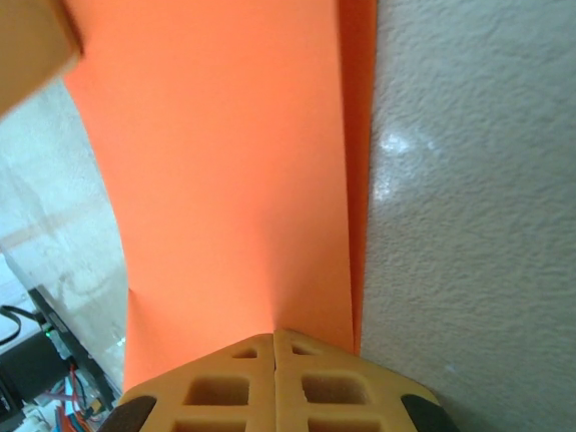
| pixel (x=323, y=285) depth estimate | 7.2 centimetres. |
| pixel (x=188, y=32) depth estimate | 6.5 centimetres. |
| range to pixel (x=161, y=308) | 14.1 centimetres. |
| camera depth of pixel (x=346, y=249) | 6.3 centimetres. |
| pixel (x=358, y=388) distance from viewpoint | 7.1 centimetres. |
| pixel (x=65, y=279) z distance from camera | 29.4 centimetres. |
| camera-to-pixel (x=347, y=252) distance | 6.4 centimetres. |
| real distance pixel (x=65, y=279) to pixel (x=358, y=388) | 28.8 centimetres. |
